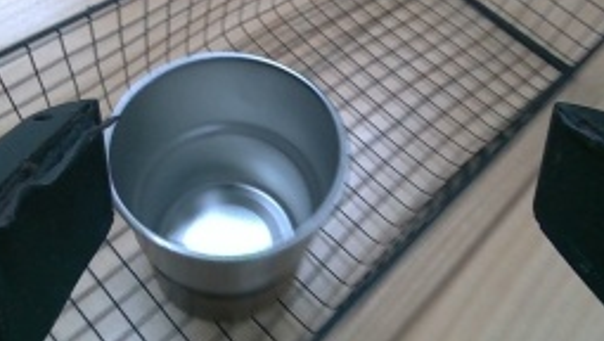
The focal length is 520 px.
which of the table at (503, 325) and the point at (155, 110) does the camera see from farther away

The table at (503, 325).

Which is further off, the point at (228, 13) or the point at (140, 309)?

The point at (228, 13).

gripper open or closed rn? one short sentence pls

The gripper is open.

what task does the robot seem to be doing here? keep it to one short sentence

It seems to be picking up a metal cup from a wire basket or placing it there.

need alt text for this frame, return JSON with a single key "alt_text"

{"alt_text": "Wrist camera view of an empty silver metal cup on black wire mesh over a light wood surface, with dark gripper fingers at the left and right edges."}

